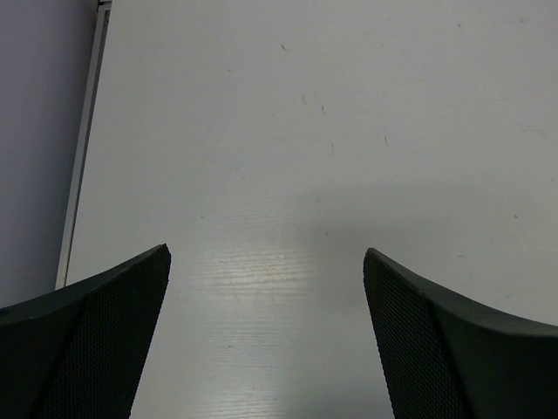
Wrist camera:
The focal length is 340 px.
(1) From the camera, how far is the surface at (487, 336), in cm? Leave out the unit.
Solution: 5.9
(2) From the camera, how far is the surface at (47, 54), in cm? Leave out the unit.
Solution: 43.2
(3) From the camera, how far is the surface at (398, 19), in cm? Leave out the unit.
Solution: 45.8
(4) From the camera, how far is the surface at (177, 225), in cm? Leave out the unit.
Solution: 38.8
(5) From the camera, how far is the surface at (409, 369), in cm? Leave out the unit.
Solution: 9.5
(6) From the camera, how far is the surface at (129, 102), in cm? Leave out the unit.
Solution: 44.5
